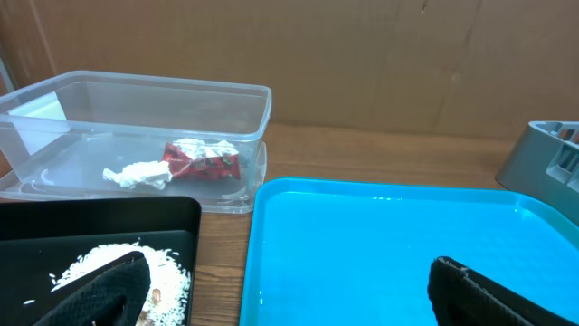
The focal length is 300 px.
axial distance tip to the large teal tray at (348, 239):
19.7 cm
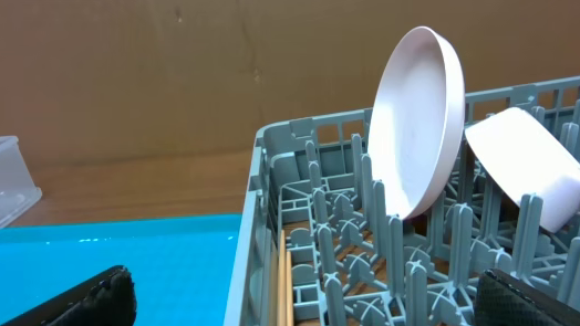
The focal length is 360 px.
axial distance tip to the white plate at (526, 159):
19.0 cm
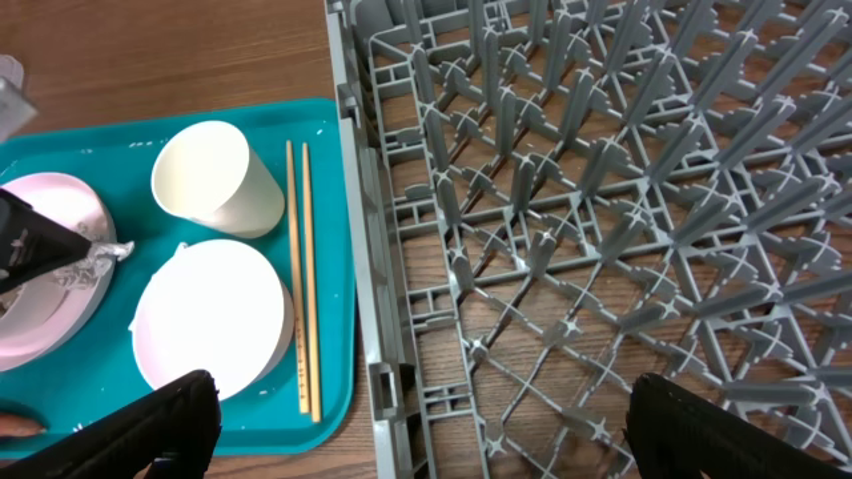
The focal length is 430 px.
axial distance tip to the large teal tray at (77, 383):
20.6 cm
